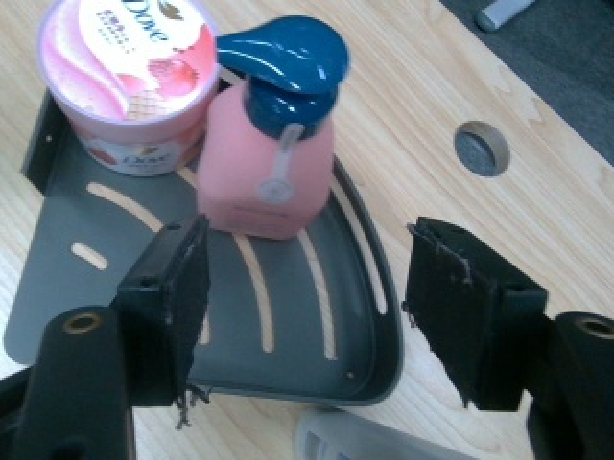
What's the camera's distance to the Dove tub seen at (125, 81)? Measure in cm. About 20.7cm.
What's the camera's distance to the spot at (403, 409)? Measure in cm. About 27.0cm.
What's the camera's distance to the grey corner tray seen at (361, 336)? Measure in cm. About 27.2cm.
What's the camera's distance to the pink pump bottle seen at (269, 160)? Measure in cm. About 18.2cm.
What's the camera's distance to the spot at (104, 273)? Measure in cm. About 24.3cm.
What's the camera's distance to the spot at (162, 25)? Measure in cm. About 22.1cm.
